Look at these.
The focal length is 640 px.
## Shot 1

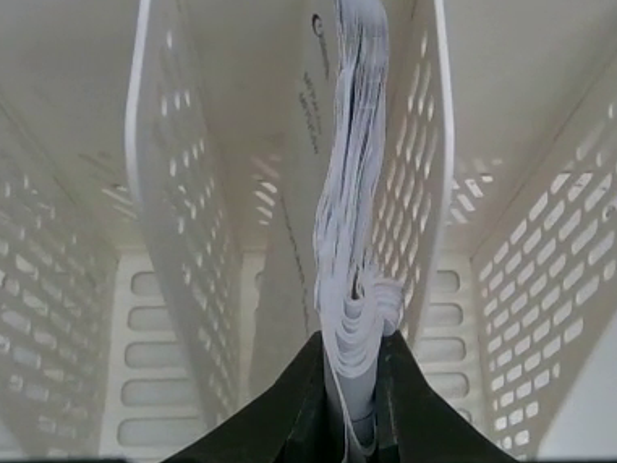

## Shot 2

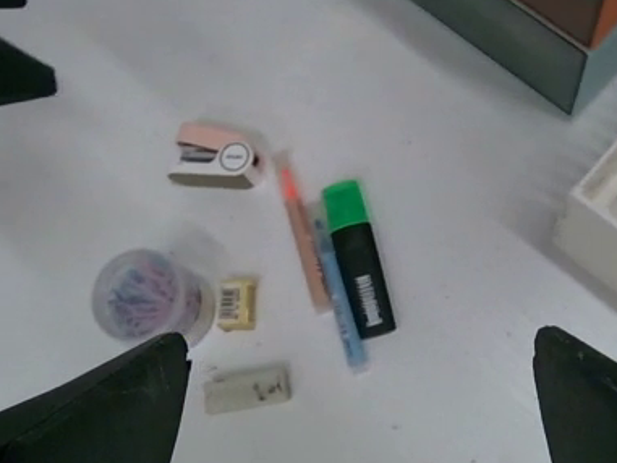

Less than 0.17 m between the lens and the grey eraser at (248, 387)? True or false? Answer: False
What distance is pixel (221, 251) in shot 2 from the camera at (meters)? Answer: 0.454 m
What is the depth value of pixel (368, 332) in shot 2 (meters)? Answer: 0.399 m
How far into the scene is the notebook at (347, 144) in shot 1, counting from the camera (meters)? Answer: 0.133 m
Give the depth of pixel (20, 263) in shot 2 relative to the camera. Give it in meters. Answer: 0.492 m
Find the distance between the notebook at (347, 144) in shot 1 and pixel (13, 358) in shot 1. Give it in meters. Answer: 0.199 m
